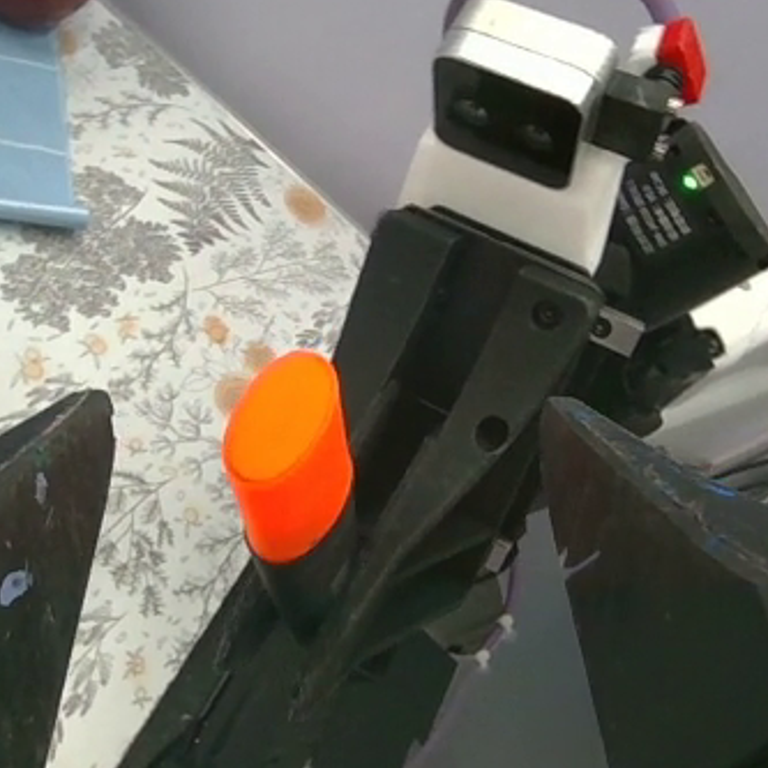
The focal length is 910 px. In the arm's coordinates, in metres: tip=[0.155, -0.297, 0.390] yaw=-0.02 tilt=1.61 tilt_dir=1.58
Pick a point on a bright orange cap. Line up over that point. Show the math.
Bright orange cap: at (287, 448)
Going straight down, the gripper lands at: (324, 415)
Offset right in the picture ≈ -0.006 m
Offset up in the picture ≈ -0.007 m
Picture right, in the arm's axes = (cos(yaw), sin(yaw)) = (cos(-0.02), sin(-0.02)) = (1.000, -0.020)
Picture up, in the arm's axes = (-sin(yaw), cos(yaw)) = (0.020, 1.000)
Move = offset right * picture right + offset up * picture up = -0.006 * (1.000, -0.020) + (-0.007) * (0.020, 1.000) = (-0.006, -0.007) m
Target = tip + move = (0.155, -0.297) + (-0.006, -0.007) = (0.149, -0.304) m
Length of the move = sqrt((-0.006)^2 + (-0.007)^2) = 0.009 m
Lined up already (within 0.02 m)? 0.009 < 0.02, so yes
